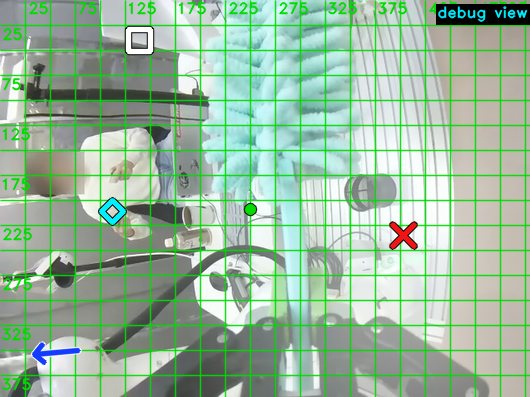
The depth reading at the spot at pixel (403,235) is 547 mm.
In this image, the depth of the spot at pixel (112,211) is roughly 1365 mm.
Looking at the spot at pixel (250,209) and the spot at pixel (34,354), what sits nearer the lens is the spot at pixel (250,209).
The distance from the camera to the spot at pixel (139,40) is 544 mm.
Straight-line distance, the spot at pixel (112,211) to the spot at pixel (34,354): 1675 mm.
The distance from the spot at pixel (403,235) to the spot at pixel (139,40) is 679 mm.
